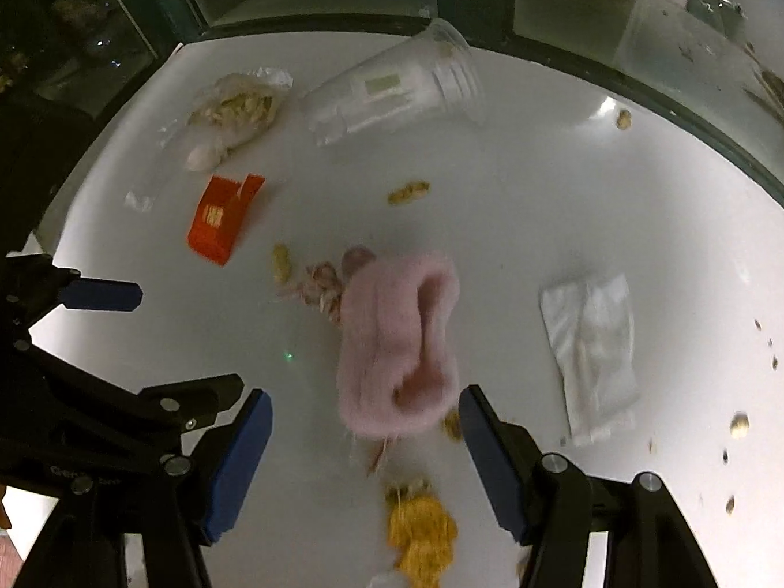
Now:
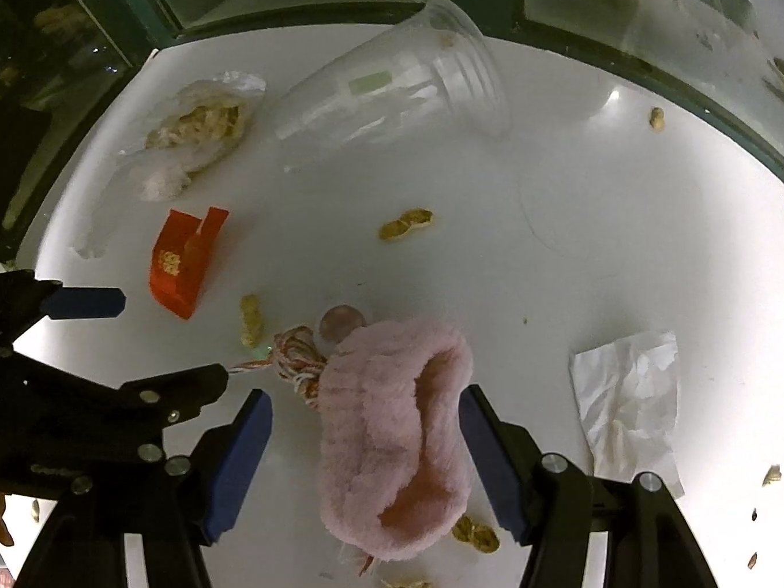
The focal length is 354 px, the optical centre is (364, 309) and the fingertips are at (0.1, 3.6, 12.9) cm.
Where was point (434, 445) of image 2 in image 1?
[431, 343]
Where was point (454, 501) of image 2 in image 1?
[448, 386]
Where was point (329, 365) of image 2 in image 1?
[348, 288]
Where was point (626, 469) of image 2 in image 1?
[589, 387]
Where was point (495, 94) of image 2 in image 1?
[480, 95]
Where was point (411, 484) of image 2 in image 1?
[413, 374]
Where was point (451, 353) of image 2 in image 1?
[444, 274]
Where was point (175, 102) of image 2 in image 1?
[216, 89]
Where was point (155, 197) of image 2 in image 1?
[197, 166]
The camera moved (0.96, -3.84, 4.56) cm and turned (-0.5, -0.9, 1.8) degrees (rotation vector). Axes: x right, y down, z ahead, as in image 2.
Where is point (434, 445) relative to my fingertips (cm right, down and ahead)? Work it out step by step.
Same point in image 1: (431, 343)
Lens distortion: too large to triangulate
Estimated depth ≈ 12.4 cm
Right of the camera ≈ 2.6 cm
Down from the camera ≈ 5.1 cm
Offset = (right, down, depth) − fingertips = (2.6, 5.1, 12.4) − (0.1, 3.6, 12.9) = (2.5, 1.5, -0.5) cm
Between the fingers? maybe
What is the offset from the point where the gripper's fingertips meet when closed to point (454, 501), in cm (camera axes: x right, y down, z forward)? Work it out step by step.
Same point in image 1: (448, 386)
Lens distortion: too large to triangulate
Estimated depth ≈ 11.6 cm
Right of the camera ≈ 3.4 cm
Down from the camera ≈ 7.2 cm
Offset = (right, down, depth) − fingertips = (3.4, 7.2, 11.6) − (0.1, 3.6, 12.9) = (3.3, 3.6, -1.3) cm
Between the fingers? no
